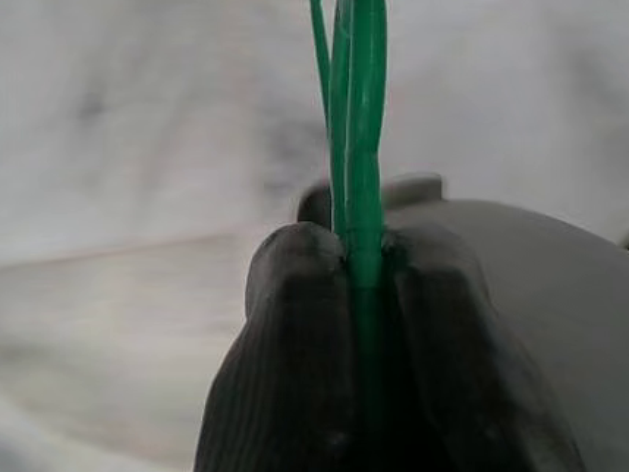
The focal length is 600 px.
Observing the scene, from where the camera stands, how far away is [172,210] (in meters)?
0.61

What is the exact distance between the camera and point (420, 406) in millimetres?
62

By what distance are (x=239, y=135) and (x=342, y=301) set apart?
545 millimetres

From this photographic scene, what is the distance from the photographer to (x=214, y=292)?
24.60 inches

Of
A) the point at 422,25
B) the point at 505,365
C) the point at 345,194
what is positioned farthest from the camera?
the point at 422,25

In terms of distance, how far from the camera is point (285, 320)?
0.216 feet

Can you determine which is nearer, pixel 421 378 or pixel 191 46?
pixel 421 378

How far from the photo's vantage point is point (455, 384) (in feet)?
0.20

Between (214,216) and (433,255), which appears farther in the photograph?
(214,216)

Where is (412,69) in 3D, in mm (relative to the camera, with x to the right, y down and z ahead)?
(98, -166, 585)

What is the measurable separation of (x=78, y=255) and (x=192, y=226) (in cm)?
12.6

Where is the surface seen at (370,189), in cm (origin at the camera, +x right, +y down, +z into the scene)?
(0.9, -0.7, 9.1)

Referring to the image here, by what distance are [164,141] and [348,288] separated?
55.8cm

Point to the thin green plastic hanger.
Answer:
(358, 79)

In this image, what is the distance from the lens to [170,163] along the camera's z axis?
60.4 cm

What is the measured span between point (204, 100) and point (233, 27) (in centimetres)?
7.8

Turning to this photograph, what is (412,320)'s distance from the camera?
0.222ft

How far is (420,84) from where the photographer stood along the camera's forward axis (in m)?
0.59
